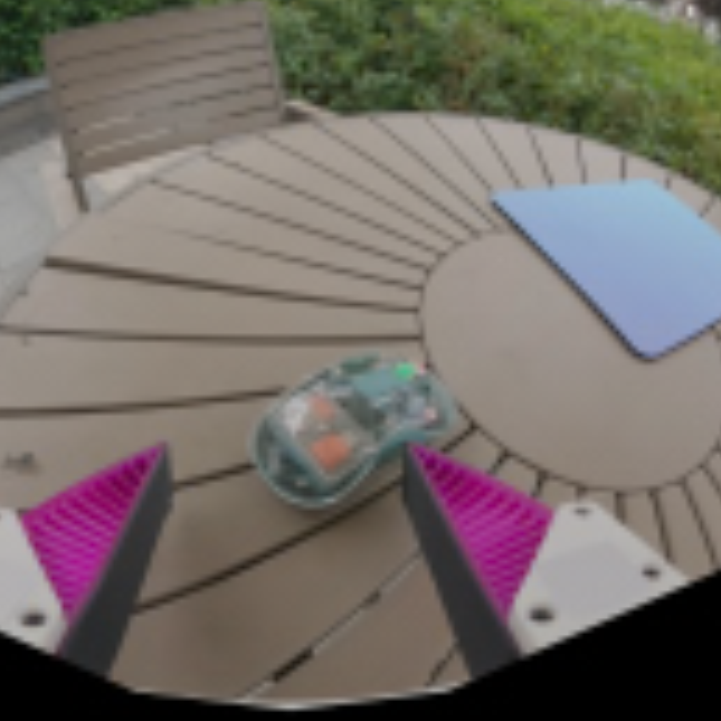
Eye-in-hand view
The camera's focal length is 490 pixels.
<question>Estimate the camera's range to the spot at pixel <332, 617>. [cm] Digits only.</question>
<answer>17.8</answer>
<question>Give me the direct distance from the spot at pixel <131, 371> to the spot at pixel <282, 248>. [cm] Digits only.</question>
<answer>14.6</answer>
<question>Could you estimate how far the spot at pixel <394, 86> is from the camera, in cm? Digits only.</question>
<answer>190.9</answer>
<question>Compute the depth of the spot at pixel <639, 176> in camera coordinates. [cm] Digits only.</question>
<answer>50.1</answer>
<question>the depth at the spot at pixel <287, 215>, in cm? Digits only.</question>
<answer>37.5</answer>
